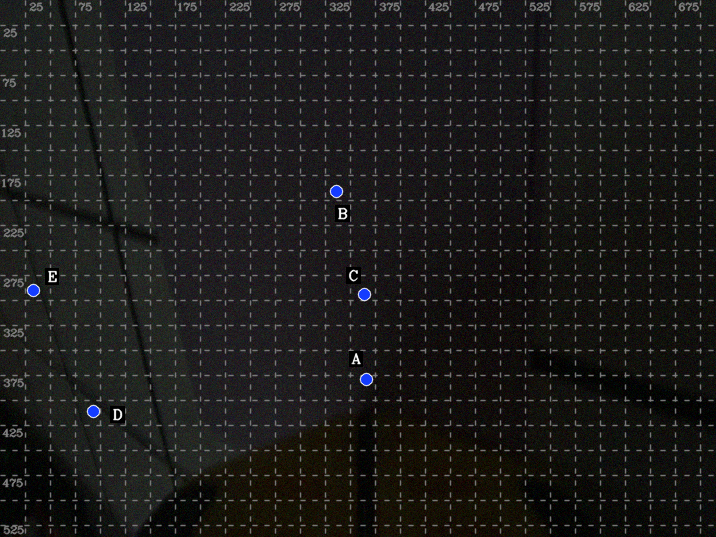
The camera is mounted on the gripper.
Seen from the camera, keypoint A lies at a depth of 9.0 cm.
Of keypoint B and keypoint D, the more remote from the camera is keypoint D.
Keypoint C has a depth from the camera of 8.3 cm.
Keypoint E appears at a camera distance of 22.7 cm.
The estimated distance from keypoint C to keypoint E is 22.3 cm.
